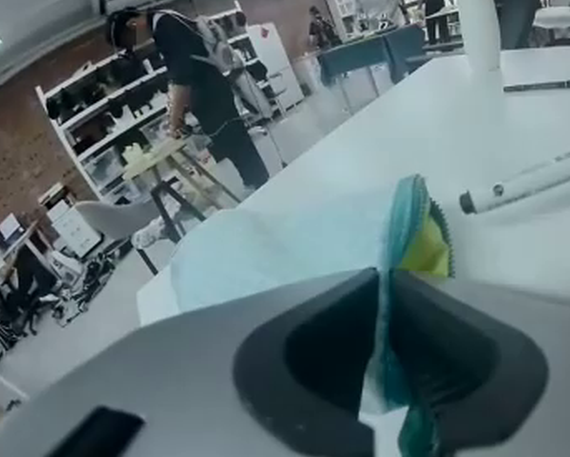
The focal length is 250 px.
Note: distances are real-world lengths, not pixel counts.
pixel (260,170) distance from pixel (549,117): 182 centimeters
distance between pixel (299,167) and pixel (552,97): 38 centimeters
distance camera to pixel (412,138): 27 centimeters
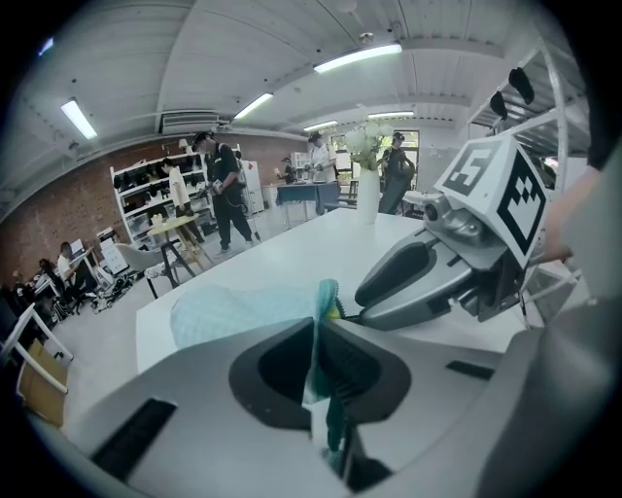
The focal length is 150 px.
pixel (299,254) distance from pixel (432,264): 27 centimeters
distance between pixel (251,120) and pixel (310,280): 509 centimeters
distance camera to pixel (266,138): 398 centimeters
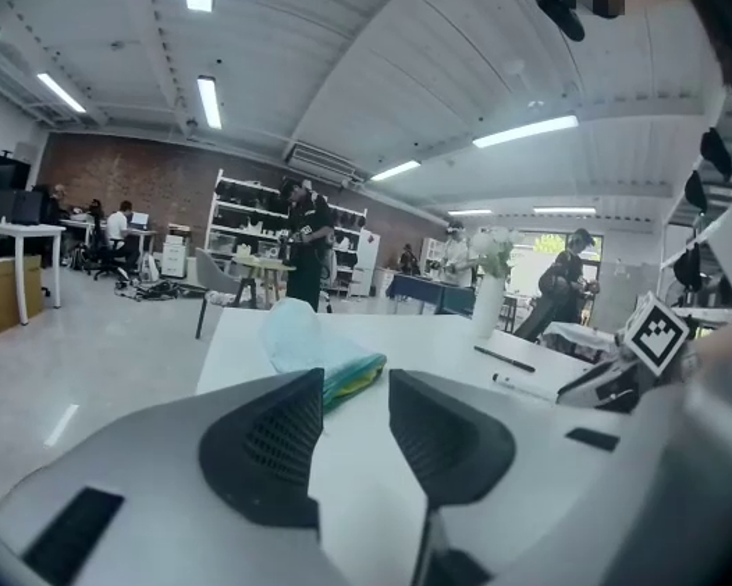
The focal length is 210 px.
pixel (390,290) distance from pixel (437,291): 76 centimeters
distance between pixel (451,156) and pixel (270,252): 346 centimeters
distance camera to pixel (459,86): 147 centimeters
